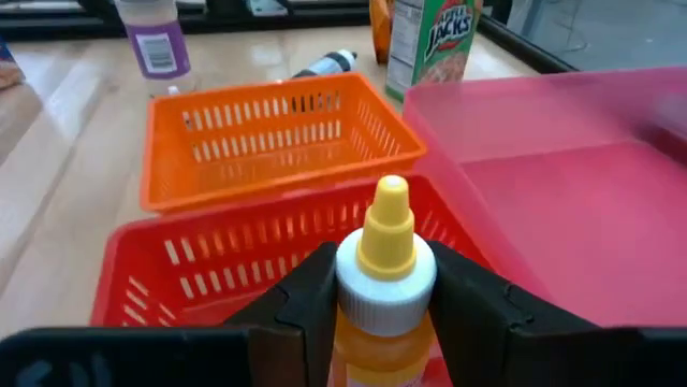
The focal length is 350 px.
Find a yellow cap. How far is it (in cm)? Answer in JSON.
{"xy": [384, 246], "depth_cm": 8.2}
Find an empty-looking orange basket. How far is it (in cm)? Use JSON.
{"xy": [247, 141], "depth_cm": 26.3}
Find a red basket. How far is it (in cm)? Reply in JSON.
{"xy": [191, 262], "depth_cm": 16.8}
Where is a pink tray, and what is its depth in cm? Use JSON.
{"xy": [554, 162], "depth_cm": 28.8}
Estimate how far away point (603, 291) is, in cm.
20.0
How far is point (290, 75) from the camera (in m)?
0.40
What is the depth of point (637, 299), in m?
0.20
